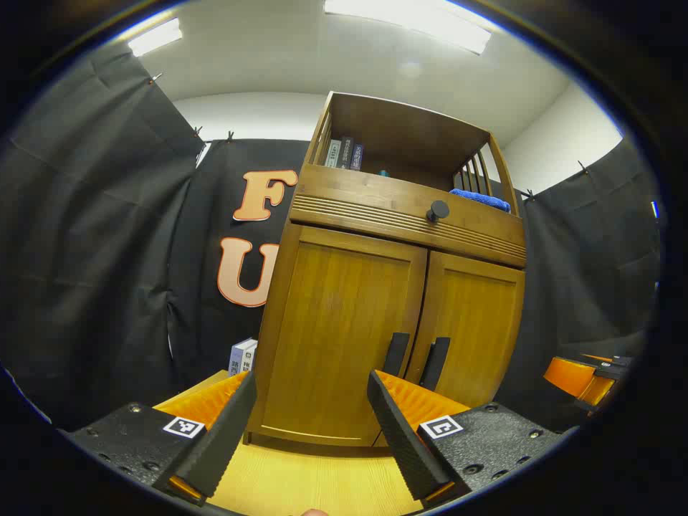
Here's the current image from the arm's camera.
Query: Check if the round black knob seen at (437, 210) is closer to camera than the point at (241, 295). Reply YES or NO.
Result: YES.
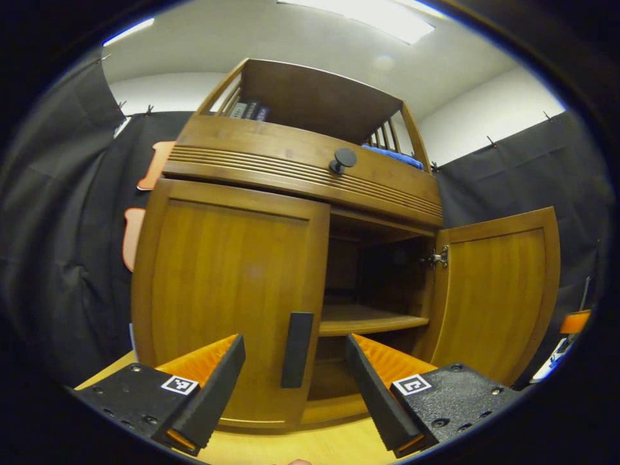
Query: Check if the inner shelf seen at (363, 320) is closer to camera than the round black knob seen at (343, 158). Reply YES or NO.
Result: NO.
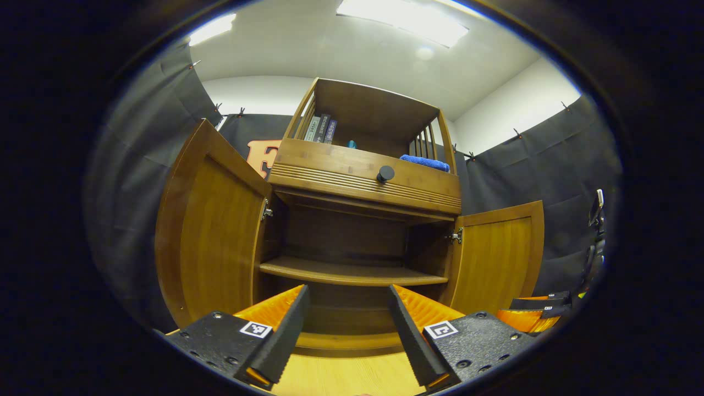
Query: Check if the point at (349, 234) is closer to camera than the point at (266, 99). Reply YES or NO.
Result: YES.
